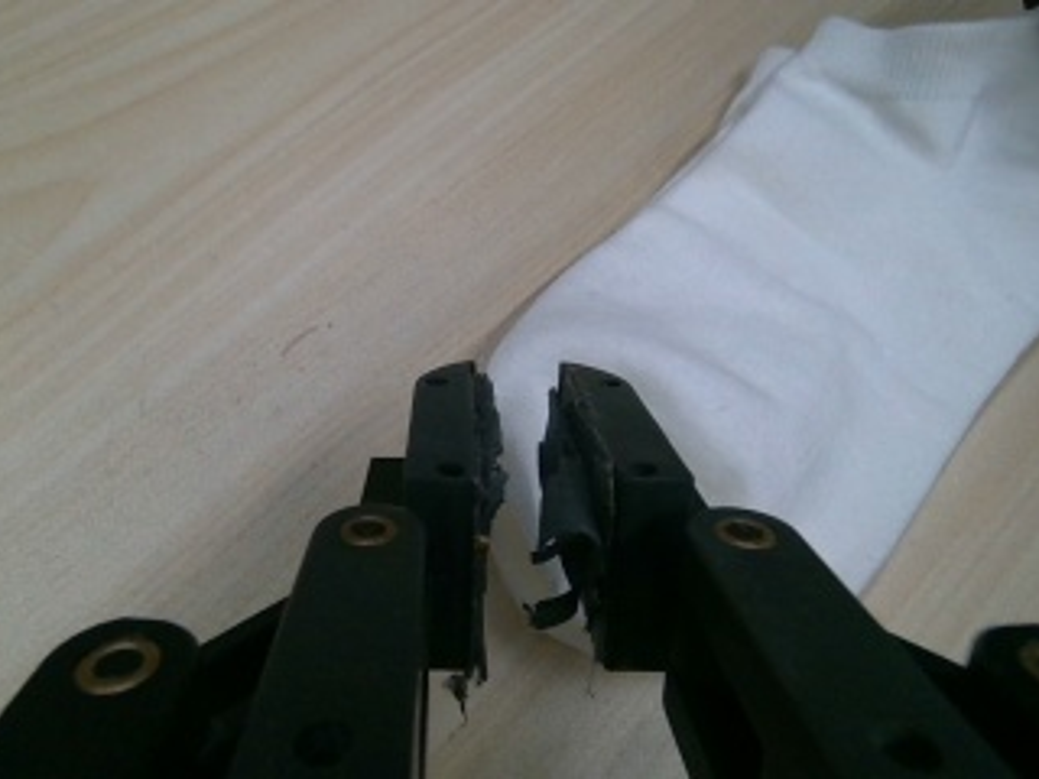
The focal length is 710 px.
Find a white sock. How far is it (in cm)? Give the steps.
Location: (813, 303)
Opposite edges: (663, 194), (944, 460)
Apparent size = √((944 - 663)² + (460 - 194)²) = 387 px
Physical size ≈ 8.2 cm
Depth = focal length × physical size / apparent size = 710 × 8.2 / 387 = 15.0 cm
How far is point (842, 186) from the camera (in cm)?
16.1
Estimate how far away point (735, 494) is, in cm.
10.6
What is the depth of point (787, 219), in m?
0.157
